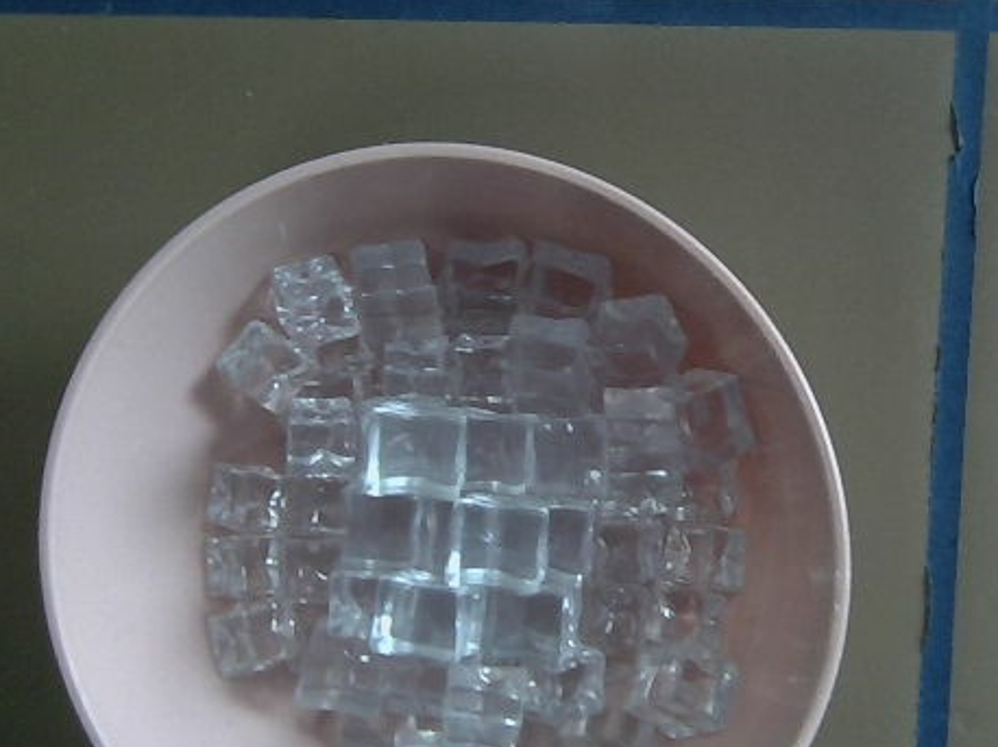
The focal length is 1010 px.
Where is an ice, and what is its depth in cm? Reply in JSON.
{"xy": [314, 305], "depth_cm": 28.7}
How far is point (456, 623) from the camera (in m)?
0.292
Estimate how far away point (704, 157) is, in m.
0.333
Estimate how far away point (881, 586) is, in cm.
33.5
